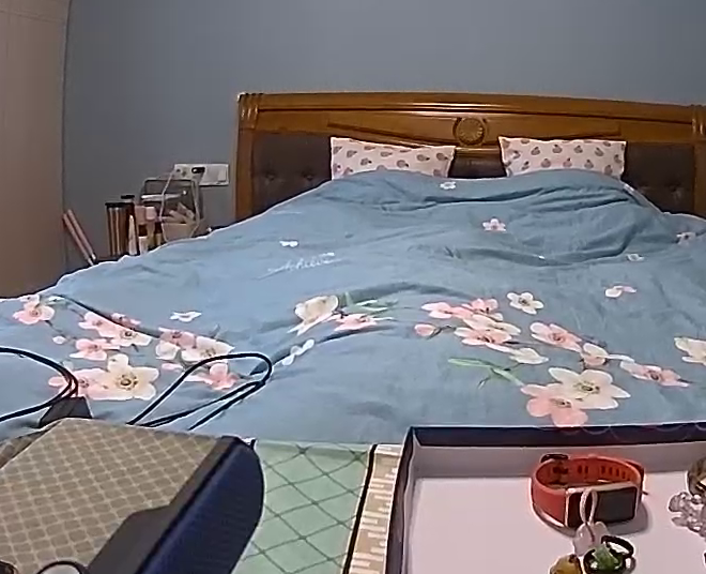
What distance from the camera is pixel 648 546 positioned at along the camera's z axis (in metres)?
0.310

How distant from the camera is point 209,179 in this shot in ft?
8.792

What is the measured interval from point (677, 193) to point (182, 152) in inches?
78.51

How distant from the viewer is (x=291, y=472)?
419 millimetres

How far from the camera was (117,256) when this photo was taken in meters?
2.533

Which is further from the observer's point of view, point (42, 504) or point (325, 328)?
point (325, 328)

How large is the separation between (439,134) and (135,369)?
5.627 ft

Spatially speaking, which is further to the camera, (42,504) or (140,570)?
(42,504)

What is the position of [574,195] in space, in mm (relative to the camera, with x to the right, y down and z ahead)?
(694, -289, 1978)

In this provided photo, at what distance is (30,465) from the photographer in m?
0.413

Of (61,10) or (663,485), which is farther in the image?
(61,10)

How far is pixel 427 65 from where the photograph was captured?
7.883 feet

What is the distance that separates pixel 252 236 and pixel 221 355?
0.810m

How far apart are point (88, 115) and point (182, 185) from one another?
0.608m

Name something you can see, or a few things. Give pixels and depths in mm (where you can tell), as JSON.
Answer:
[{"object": "blue floral duvet", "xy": [478, 333], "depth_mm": 823}, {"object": "orange watch", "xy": [587, 485]}]

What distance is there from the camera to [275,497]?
392 millimetres

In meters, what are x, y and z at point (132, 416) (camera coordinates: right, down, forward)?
(-0.267, 0.150, 0.742)

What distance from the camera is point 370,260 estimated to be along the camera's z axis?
1211mm
